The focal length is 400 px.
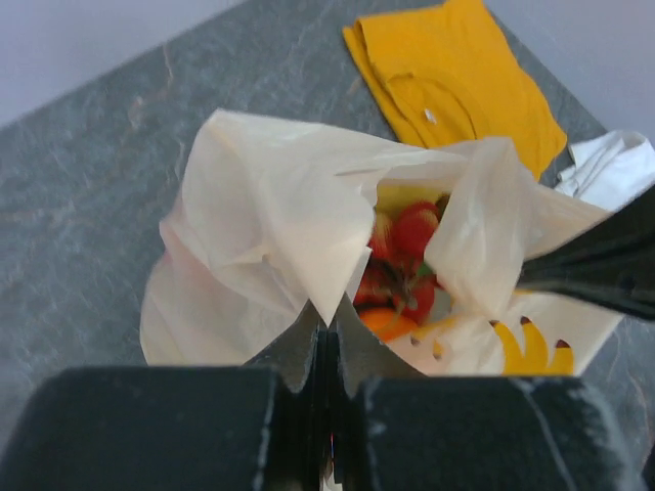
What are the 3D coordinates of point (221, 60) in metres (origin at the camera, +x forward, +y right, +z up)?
(0.440, -0.124, 0.206)

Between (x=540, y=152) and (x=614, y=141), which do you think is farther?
(x=614, y=141)

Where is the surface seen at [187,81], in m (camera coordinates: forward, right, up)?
(0.423, -0.155, 0.176)

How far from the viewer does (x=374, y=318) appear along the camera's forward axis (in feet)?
1.086

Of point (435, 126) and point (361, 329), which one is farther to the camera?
point (435, 126)

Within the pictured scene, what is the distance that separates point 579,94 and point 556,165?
15.2 cm

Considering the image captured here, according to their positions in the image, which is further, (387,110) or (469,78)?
(469,78)

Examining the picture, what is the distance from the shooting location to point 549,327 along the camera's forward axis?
266 millimetres

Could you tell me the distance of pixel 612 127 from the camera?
0.588m

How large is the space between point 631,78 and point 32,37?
0.709 metres

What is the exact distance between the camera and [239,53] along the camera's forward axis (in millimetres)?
449

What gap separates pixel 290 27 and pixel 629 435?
61.6 centimetres

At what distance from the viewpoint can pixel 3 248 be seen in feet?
1.104

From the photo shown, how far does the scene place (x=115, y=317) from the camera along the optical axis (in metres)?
0.345

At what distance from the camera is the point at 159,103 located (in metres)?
0.408

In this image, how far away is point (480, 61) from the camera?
528 mm

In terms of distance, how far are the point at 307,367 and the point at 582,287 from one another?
0.172 m
